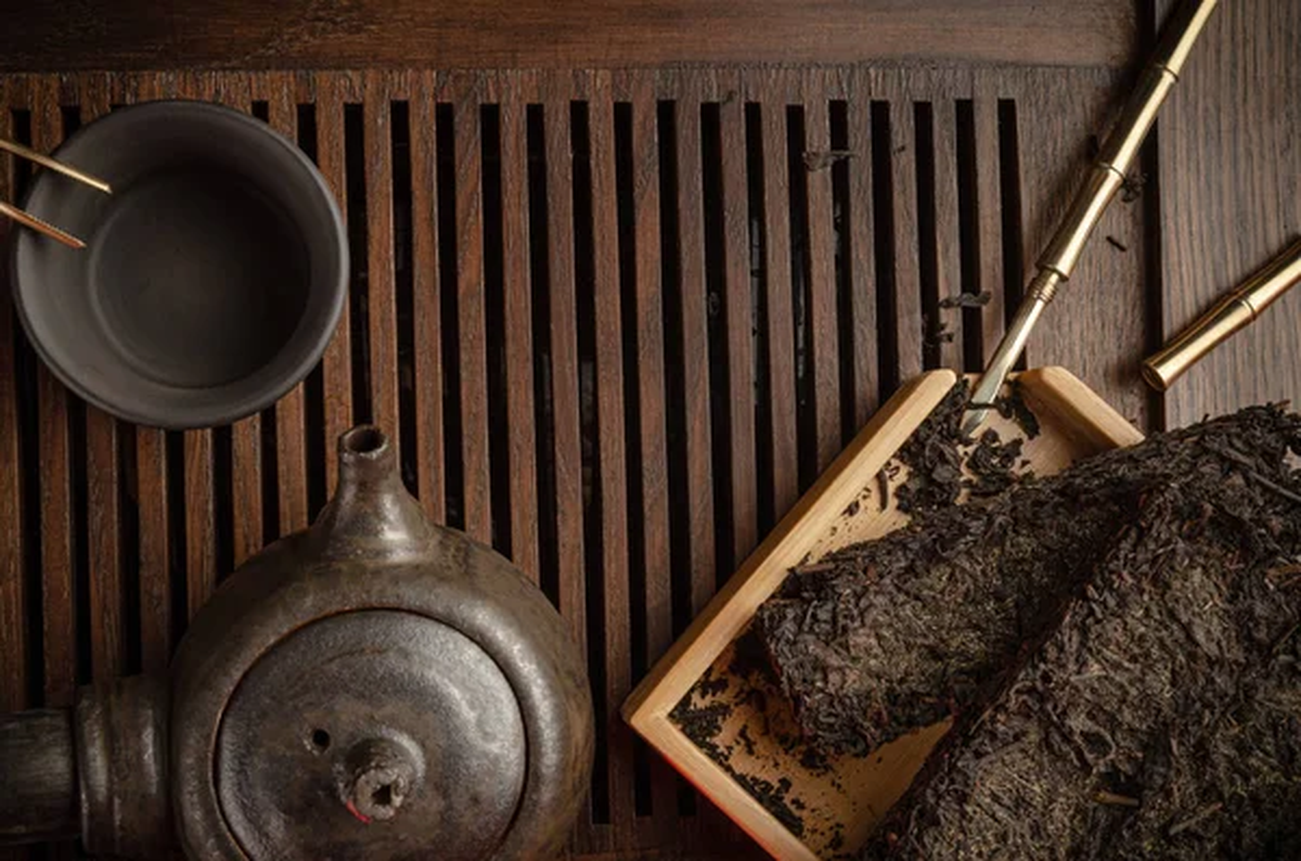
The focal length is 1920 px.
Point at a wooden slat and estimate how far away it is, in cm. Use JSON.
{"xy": [614, 452], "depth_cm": 47.4}
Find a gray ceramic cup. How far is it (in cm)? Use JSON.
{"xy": [181, 267], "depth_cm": 45.7}
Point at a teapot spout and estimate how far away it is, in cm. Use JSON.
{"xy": [369, 504], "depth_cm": 40.9}
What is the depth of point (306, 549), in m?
0.417
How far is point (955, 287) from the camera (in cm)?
48.2
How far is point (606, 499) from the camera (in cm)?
47.3
